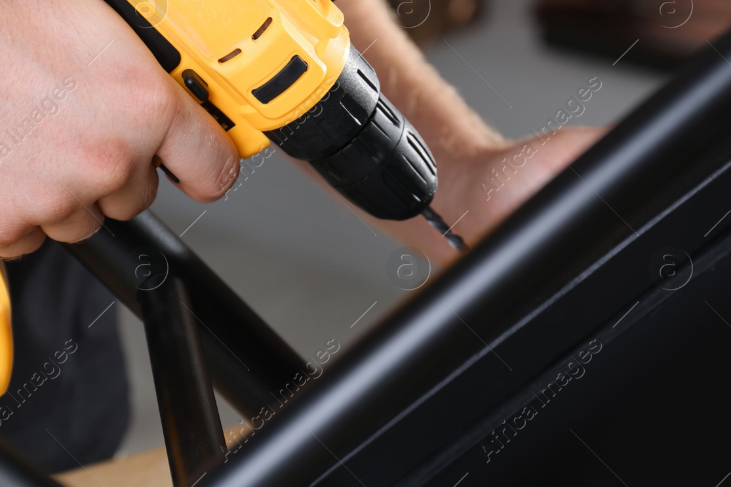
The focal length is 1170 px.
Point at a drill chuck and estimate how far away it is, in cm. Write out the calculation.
Pixel: (364, 145)
Edges: (320, 99), (423, 208)
Apparent size = sqrt((423 - 320)^2 + (208 - 99)^2) = 150 px
True size: about 6.3 cm
Depth = focal length * true size / apparent size = 1170 * 6.3 / 150 = 49.1 cm
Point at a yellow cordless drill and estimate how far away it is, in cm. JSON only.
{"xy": [237, 25], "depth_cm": 45.5}
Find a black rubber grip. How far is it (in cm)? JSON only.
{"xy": [130, 16], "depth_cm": 46.3}
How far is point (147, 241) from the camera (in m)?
0.539
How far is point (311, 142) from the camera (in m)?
0.484
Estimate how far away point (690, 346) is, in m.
0.346
